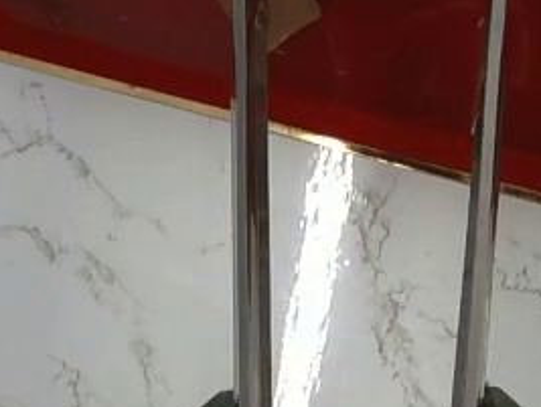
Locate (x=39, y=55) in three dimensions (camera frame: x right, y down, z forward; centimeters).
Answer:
(-6.0, -3.8, 22.3)

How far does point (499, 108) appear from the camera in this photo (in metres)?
0.21

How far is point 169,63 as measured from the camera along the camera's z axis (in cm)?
23.0

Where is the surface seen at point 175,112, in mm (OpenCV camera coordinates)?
(-26, -25, 237)

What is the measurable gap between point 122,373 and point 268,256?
0.211ft

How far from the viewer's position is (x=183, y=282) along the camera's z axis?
246 millimetres

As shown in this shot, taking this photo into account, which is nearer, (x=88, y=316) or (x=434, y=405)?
(x=434, y=405)

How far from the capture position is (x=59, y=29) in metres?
0.24

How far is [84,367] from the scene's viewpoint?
0.26 m

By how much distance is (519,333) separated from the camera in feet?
0.74

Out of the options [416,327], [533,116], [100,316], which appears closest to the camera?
[533,116]

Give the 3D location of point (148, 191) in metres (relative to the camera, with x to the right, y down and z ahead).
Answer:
(-0.035, -0.003, 0.243)

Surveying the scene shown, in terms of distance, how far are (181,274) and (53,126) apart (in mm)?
56

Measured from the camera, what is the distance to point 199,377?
0.25 metres

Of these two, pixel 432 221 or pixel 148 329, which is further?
pixel 148 329

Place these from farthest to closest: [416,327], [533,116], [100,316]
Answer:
1. [100,316]
2. [416,327]
3. [533,116]

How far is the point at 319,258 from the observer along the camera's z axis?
0.771ft

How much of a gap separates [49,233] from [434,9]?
0.433ft

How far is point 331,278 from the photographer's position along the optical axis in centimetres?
23.5

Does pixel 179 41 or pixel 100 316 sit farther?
pixel 100 316

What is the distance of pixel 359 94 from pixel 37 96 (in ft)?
0.31

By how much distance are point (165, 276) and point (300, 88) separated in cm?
7.1
